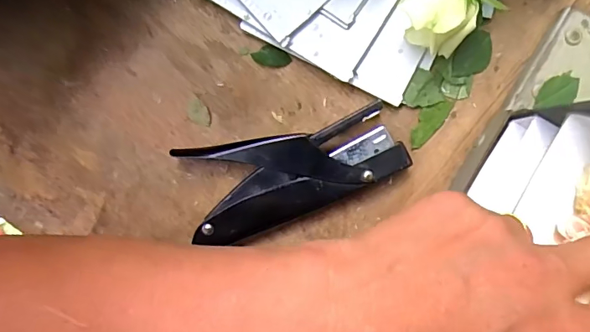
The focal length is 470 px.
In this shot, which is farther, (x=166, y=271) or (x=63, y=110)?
(x=63, y=110)

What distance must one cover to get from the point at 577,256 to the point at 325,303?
0.321 feet

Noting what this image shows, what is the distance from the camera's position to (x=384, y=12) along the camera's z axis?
0.316m

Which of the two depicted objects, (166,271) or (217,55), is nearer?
(166,271)

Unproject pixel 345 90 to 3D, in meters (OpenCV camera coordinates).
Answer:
(0.035, -0.052, 0.328)

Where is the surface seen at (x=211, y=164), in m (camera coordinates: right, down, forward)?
(-0.058, -0.001, 0.332)

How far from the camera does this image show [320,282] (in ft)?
0.569

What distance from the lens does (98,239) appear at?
7.86 inches

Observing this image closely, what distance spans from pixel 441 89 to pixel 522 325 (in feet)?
0.633

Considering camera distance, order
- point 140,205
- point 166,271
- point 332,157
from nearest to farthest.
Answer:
point 166,271
point 332,157
point 140,205

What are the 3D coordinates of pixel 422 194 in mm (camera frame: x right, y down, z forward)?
(88, 19, 328)

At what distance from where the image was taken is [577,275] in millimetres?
175

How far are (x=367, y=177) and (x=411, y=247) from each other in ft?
0.414

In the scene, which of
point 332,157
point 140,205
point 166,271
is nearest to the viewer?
point 166,271

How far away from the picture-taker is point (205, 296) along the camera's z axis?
0.569 ft

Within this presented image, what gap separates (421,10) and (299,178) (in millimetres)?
127

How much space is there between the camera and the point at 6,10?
0.333 m

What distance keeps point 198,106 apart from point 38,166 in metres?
0.121

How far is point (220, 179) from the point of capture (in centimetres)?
33.2

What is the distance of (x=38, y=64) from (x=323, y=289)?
0.278 metres

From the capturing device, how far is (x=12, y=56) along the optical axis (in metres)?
0.337

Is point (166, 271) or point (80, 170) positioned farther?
point (80, 170)

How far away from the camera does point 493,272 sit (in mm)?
172
